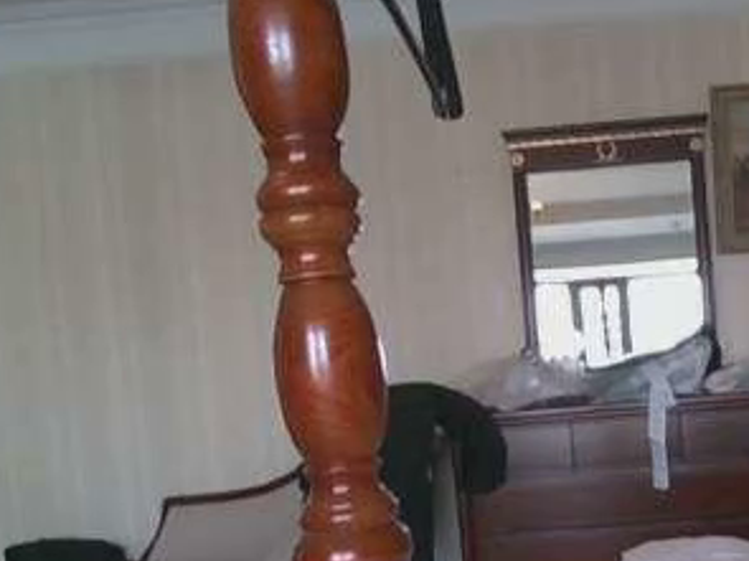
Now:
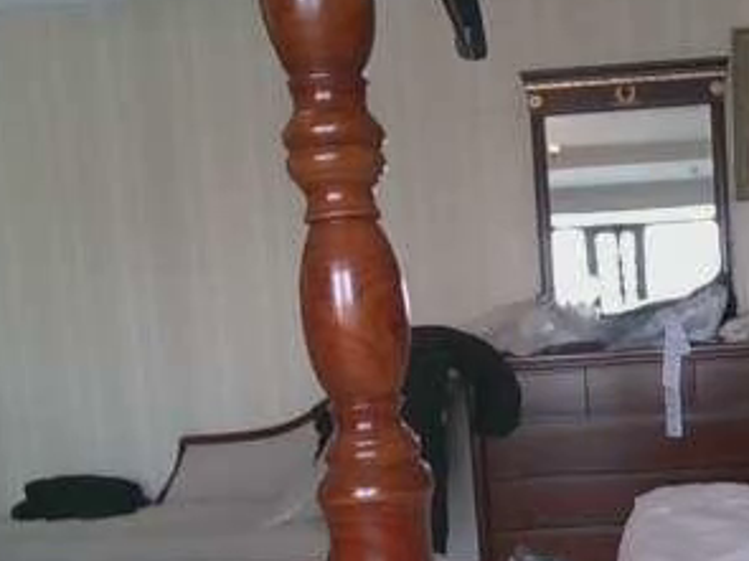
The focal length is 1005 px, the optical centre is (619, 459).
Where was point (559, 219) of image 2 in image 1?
[543, 274]
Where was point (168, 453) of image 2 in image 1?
[151, 514]
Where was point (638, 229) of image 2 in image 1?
[622, 283]
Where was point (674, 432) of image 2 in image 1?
[660, 485]
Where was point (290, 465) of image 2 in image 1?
[273, 525]
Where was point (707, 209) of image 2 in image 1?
[689, 262]
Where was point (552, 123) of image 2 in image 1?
[534, 180]
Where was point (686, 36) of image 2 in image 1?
[666, 94]
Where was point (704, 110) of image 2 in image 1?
[684, 166]
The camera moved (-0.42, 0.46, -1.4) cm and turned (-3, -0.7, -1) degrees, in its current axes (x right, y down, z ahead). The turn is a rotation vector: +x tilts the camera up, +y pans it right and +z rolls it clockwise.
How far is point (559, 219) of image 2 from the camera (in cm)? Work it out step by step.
Same point in image 1: (543, 274)
Lens distortion: small
Corrected for the turn = (543, 274) rotated by (3, 0.7, 1) degrees = (558, 218)
Disparity in x = 558 - 559 = -1 px, too small to triangulate
Estimated depth ≈ 369.8 cm
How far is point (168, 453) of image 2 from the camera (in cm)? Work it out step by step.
Same point in image 1: (151, 514)
Lens distortion: small
Corrected for the turn = (151, 514) rotated by (3, 0.7, 1) degrees = (166, 453)
Disparity in x = 166 - 168 = -2 px, too small to triangulate
Estimated depth ≈ 391.0 cm
